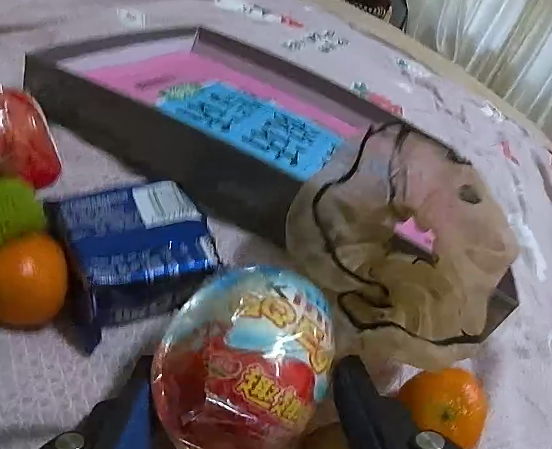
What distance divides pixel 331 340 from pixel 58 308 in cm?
8.9

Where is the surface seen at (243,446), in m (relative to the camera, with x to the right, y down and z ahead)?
(-0.008, 0.057, 0.091)

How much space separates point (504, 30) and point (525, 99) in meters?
0.512

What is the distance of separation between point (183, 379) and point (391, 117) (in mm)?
330

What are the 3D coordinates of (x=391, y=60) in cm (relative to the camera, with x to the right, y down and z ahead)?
(23.1, -32.8, 72.3)

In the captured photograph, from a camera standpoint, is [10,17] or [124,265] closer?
[124,265]

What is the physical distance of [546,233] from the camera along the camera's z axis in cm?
40.6

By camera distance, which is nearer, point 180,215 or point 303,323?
point 303,323

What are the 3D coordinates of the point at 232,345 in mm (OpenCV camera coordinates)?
(-11, 31, 98)

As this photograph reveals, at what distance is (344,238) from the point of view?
13.6cm

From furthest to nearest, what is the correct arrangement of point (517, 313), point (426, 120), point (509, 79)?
point (509, 79) > point (426, 120) > point (517, 313)

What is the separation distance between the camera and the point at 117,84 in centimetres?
25.6

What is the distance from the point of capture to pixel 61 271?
11.9 centimetres

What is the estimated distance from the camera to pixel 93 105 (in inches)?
7.28

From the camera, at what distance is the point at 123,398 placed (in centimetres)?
8.7

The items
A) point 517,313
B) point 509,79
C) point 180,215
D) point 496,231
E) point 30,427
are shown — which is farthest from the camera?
point 509,79

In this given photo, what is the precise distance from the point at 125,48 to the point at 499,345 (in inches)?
13.21

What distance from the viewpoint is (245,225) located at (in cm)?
19.0

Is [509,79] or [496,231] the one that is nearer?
[496,231]

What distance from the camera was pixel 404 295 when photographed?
12.7cm

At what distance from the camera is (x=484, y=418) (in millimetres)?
126

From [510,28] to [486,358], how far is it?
2.848m

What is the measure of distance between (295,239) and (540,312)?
242 mm
